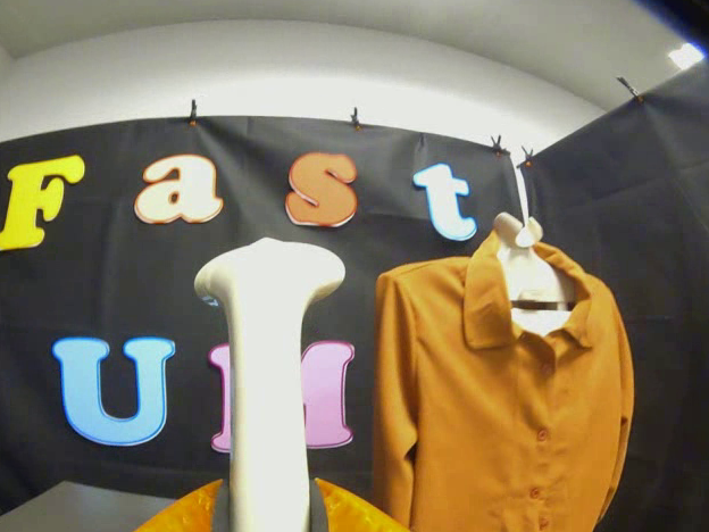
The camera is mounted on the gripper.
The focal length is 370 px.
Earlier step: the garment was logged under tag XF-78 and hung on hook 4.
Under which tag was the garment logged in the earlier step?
The garment was logged under tag XF-78.
Is distance camera to the cream-white plastic garment steamer at x=269, y=407 smaller than 8.2 inches? Yes or no?
Yes
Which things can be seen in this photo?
Shirt, hanger, white T-shaped tool, colourful letters, black backdrop, clips, gripper fingers
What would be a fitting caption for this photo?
A white T-shaped tool is held up near a hanging shirt, in front of a black backdrop with colourful letters.
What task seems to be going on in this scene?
A hanging shirt appears to be getting steamed with a white handheld tool.
Please report the distance between the lens and the rust-orange long-sleeved button-up shirt at x=502, y=407.
About 14.6 inches.
